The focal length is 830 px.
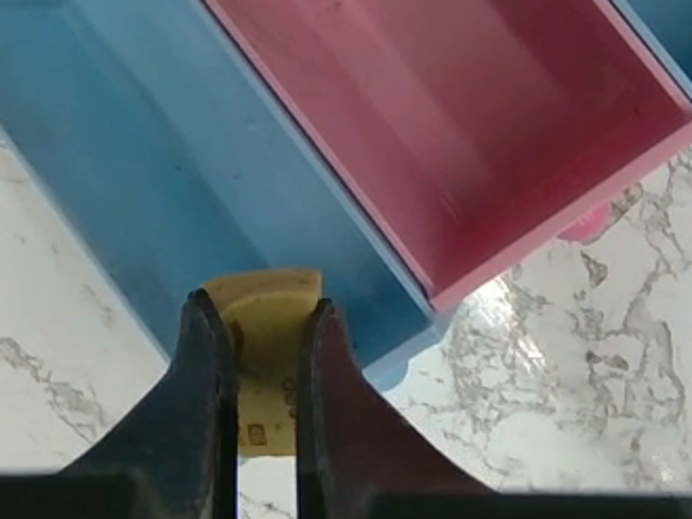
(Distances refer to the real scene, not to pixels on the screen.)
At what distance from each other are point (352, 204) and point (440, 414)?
11.5 centimetres

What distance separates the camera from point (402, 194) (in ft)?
0.77

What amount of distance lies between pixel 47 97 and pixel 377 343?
0.13 meters

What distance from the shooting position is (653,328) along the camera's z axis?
0.27 meters

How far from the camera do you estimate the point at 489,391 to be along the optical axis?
286 millimetres

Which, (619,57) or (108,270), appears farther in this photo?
(619,57)

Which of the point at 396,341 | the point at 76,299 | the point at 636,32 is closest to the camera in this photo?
the point at 636,32

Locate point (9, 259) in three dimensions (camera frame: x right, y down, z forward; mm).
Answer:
(-136, 0, 324)

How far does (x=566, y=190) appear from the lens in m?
0.21

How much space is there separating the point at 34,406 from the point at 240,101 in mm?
158

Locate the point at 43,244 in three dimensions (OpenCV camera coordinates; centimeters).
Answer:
(-12.0, -0.6, 31.9)

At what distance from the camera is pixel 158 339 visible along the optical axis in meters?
0.23

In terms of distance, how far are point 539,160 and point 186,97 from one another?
12.2 centimetres

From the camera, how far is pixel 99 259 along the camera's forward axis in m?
0.23

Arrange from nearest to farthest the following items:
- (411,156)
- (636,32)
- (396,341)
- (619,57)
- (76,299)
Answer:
(636,32), (396,341), (619,57), (411,156), (76,299)

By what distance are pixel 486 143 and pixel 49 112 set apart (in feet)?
0.45

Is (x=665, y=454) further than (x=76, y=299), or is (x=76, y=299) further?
(x=76, y=299)

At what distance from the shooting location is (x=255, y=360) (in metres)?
0.11

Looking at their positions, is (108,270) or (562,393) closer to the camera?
(108,270)

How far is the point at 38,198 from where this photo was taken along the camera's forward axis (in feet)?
1.03

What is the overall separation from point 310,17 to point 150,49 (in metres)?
0.06

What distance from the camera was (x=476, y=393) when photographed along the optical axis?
0.29 m

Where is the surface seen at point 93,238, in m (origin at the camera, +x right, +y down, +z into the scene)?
(-0.072, -0.006, 0.231)
